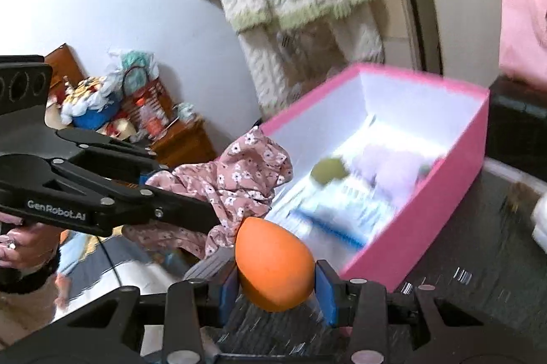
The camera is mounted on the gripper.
In this picture, how far from the camera is the orange egg-shaped sponge?
13.0 centimeters.
In this picture, how far from the camera is the box at [424, 113]?
37.0 centimeters.
Does the orange egg-shaped sponge surpass 6 centimeters in width? Yes or no?
No.
